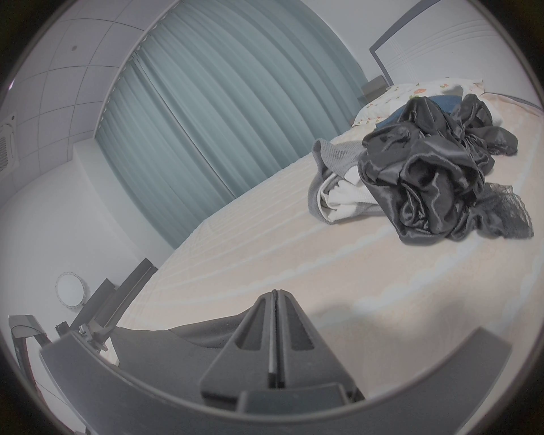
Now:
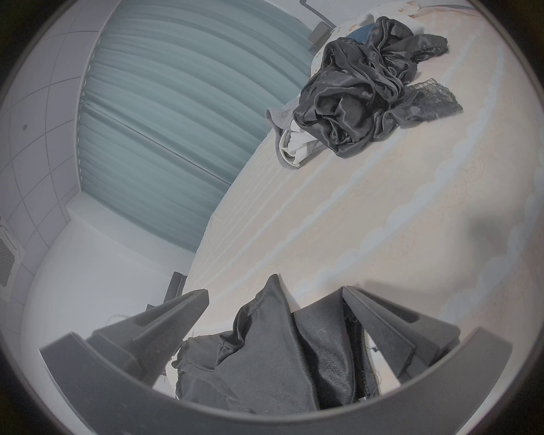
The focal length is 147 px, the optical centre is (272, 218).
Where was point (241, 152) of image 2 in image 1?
[258, 171]
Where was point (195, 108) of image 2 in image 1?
[231, 111]
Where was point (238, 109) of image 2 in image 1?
[272, 129]
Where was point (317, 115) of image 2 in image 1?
[399, 179]
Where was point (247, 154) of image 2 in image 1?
[263, 176]
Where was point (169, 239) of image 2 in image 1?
[155, 224]
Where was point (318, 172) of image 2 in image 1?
[362, 246]
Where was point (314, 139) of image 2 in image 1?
[372, 202]
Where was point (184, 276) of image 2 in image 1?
[154, 267]
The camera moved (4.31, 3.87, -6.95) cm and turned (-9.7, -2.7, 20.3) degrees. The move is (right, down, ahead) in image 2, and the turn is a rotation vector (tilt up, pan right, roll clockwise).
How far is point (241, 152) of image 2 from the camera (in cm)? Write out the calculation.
In image 1: (258, 171)
Lens distortion: small
With the camera's turn undone = (258, 171) rotated by (9.7, 2.7, -20.3) degrees = (243, 150)
Disparity in x = 243 - 241 = 2 px, too small to triangulate
Estimated depth ≈ 135.4 cm
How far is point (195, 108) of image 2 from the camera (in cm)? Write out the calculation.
In image 1: (231, 111)
Lens distortion: too large to triangulate
Estimated depth ≈ 104.1 cm
